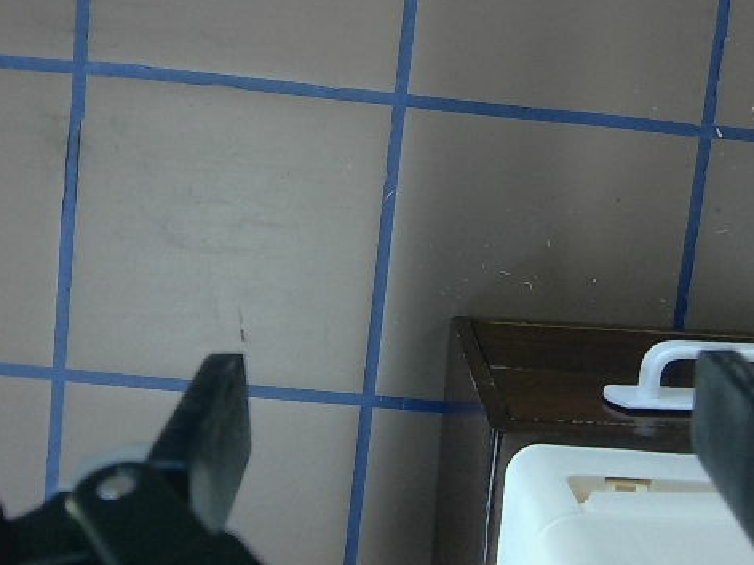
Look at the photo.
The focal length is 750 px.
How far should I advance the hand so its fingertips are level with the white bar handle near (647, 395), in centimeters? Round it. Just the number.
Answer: 24
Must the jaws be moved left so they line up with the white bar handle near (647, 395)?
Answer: No.
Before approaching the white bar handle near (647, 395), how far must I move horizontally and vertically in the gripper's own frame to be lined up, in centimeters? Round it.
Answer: 11 right; 13 down
